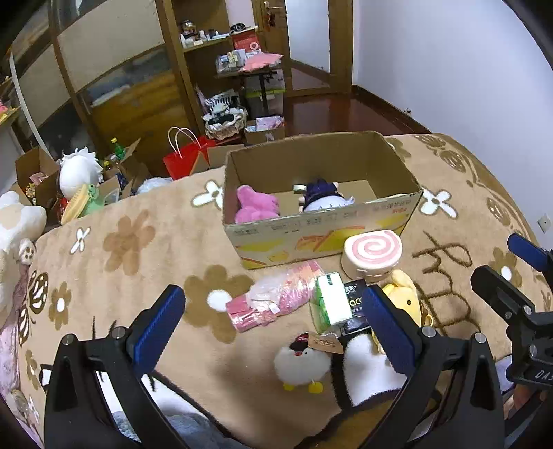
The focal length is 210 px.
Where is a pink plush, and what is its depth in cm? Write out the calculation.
Pixel: (258, 206)
Endpoints: (240, 204), (278, 204)
Size in pixels = 278 - 240 = 38 px
Real size ≈ 5.5 cm
Depth = focal length × real size / size in pixels = 210 × 5.5 / 38 = 30.4 cm
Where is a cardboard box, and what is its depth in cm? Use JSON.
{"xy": [369, 172], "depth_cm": 35.3}
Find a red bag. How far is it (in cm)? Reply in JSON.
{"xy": [179, 162], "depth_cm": 78.5}
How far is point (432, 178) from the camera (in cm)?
36.1
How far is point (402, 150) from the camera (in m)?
0.424
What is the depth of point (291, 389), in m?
0.196
